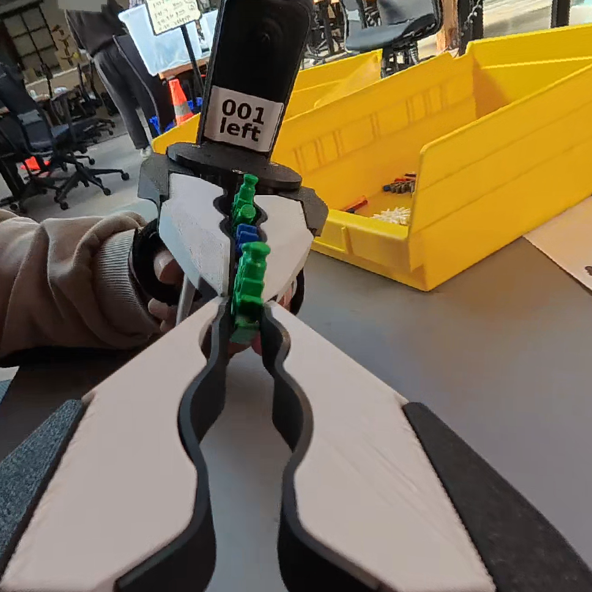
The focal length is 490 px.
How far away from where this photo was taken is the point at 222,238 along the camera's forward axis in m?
0.18

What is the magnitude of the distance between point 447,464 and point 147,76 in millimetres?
3343

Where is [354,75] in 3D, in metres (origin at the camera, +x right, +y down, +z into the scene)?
(0.063, -0.257, 0.639)

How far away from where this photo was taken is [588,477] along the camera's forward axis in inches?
8.12

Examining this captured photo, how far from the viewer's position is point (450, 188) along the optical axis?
32.8cm

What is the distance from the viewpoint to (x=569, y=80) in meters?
0.35

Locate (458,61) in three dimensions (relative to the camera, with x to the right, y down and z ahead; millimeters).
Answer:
(163, -237, 569)

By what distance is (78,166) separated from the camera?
4.14 meters

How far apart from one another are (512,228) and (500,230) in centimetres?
1.5

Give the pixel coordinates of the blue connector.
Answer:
(244, 232)

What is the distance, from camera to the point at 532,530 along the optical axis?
71 mm

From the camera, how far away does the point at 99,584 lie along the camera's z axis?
0.189 feet

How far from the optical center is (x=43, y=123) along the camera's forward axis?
12.913 feet
